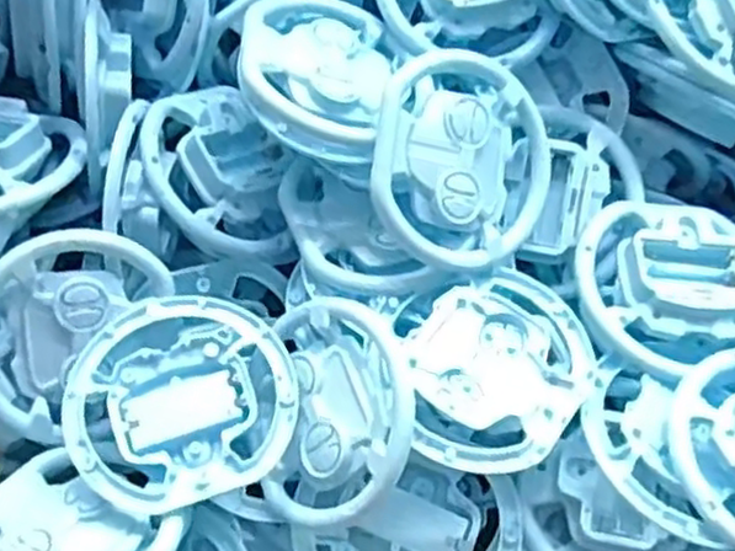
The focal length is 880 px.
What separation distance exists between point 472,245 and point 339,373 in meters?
0.094

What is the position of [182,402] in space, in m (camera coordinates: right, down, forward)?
(-0.087, 0.060, 0.415)

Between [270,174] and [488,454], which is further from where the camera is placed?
[270,174]

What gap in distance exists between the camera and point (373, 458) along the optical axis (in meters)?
0.385

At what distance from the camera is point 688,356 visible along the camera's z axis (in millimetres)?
426

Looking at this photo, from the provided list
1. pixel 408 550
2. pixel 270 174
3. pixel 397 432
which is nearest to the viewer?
pixel 397 432

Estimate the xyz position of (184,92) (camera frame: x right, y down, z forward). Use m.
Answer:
(-0.099, -0.099, 0.476)

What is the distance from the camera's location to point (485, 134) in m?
0.435

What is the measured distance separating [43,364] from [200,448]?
0.287ft

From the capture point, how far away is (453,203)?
42.3 cm

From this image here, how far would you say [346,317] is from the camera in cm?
41.6

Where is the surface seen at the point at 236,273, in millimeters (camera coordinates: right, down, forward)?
(-69, -1, 462)

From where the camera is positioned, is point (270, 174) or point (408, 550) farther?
point (270, 174)

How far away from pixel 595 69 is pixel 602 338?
0.155 metres

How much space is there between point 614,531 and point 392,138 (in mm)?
207

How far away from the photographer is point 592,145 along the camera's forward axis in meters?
0.478

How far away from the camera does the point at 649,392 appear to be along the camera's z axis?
1.361 ft

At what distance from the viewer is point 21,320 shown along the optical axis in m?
0.413

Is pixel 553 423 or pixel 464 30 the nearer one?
pixel 553 423

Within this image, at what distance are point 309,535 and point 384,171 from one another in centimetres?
17.5

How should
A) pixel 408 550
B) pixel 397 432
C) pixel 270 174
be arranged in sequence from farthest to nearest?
pixel 270 174 → pixel 408 550 → pixel 397 432

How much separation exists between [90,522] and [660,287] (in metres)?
0.285

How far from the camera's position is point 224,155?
46.2 centimetres
